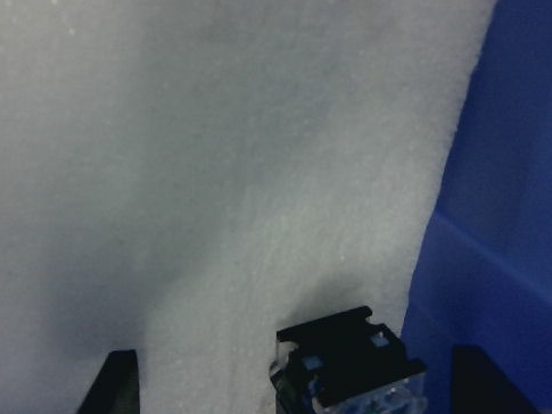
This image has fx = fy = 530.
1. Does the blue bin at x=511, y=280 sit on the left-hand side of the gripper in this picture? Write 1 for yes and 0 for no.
0
